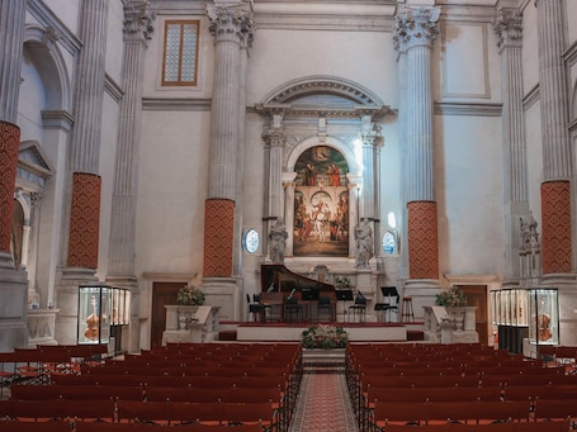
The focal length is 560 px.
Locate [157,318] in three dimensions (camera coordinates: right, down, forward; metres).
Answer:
(-4.28, 3.38, 18.71)

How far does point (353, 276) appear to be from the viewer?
18.4m

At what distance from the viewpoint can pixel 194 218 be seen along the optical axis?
757 inches

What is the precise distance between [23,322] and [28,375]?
2348 mm

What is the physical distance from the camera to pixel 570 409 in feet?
14.6

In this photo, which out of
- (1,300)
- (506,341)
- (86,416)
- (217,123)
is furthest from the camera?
(217,123)

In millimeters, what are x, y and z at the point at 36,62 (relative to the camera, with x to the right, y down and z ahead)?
(-6125, -3729, 14284)

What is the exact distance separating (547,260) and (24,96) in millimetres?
13873

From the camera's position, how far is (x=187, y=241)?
19122 millimetres

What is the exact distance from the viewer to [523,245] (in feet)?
53.3

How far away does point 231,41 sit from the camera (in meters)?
18.9

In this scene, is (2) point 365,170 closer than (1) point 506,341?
No

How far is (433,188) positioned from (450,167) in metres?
1.48

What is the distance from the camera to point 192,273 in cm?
1889

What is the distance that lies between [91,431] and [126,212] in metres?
15.2

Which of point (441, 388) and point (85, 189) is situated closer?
point (441, 388)

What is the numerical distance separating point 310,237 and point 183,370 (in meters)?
12.8

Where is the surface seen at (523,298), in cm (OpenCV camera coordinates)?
(591, 208, 1374)

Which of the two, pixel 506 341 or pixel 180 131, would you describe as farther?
pixel 180 131

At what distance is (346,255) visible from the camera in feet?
62.3

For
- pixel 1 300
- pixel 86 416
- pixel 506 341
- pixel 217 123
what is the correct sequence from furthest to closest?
pixel 217 123
pixel 506 341
pixel 1 300
pixel 86 416

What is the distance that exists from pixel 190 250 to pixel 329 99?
23.6 feet

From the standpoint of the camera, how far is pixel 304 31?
801 inches
